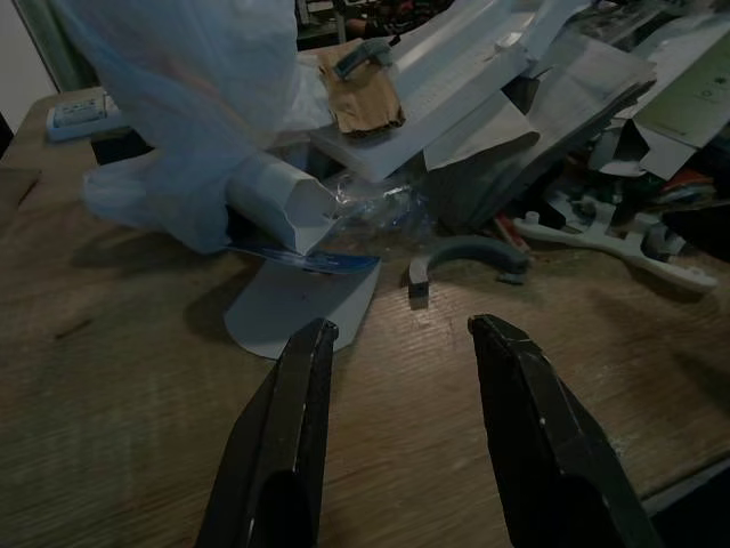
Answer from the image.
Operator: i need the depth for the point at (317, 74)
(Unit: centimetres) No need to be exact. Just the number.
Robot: 34
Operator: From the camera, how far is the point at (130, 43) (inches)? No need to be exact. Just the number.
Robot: 8
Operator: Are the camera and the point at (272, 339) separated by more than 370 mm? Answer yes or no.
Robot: No.
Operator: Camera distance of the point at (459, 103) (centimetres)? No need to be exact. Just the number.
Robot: 29
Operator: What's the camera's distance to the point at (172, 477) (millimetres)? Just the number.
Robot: 184
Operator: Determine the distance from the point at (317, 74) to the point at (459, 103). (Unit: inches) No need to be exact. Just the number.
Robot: 4
